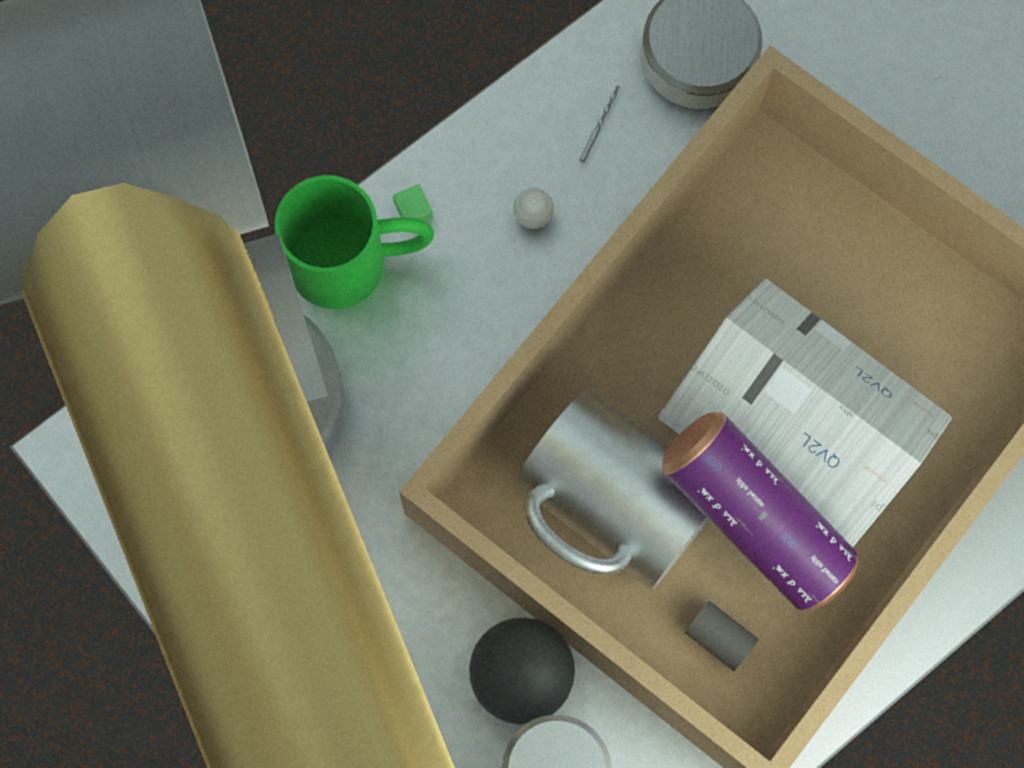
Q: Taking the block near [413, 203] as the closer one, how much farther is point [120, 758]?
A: 2.0 feet.
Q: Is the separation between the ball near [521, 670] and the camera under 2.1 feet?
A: No.
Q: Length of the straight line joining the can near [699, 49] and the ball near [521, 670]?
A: 1.5 feet.
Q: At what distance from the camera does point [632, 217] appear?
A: 4.2 feet.
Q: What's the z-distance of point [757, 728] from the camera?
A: 4.1 feet.
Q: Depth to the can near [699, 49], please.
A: 4.4 feet.
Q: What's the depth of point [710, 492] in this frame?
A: 3.9 feet.
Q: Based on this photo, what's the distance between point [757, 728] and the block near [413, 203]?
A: 1.4 feet.
